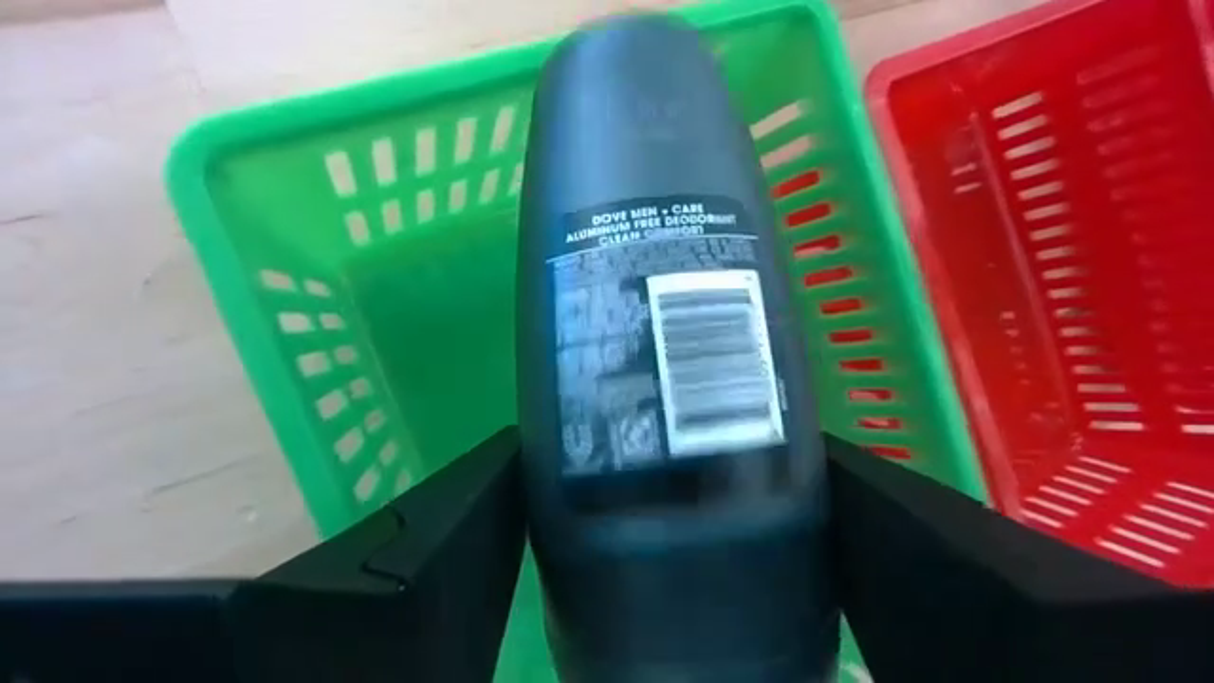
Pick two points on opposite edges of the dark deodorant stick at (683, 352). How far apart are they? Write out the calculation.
Physical span ≈ 3.9 cm
Edges: (518, 368), (804, 341)
Span in pixels = sqrt((804 - 518)^2 + (368 - 341)^2) = 287 px
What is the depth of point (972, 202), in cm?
20.0
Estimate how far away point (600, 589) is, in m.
0.08
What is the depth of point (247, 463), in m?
0.13
